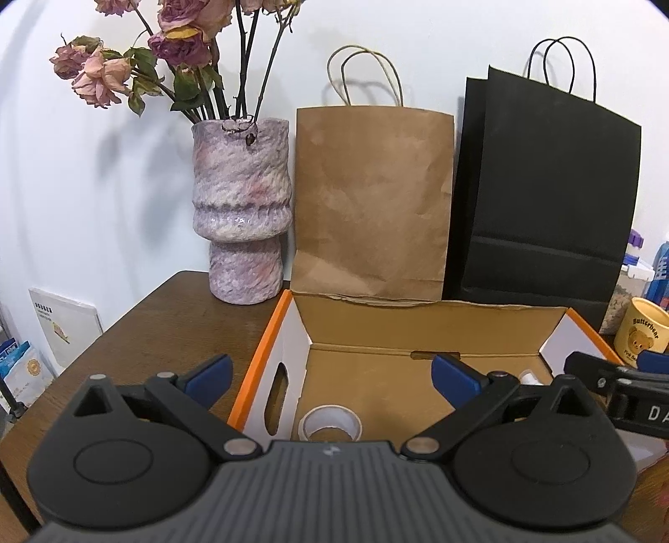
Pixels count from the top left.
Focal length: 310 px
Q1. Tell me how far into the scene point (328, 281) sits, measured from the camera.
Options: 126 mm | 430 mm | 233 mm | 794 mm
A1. 430 mm

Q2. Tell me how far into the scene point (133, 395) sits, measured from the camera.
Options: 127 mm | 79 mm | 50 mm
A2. 79 mm

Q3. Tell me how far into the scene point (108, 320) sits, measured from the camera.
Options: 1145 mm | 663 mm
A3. 663 mm

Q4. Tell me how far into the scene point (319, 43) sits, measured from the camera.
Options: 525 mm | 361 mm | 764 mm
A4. 361 mm

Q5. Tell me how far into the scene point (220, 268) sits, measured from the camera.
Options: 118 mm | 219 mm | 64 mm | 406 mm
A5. 406 mm

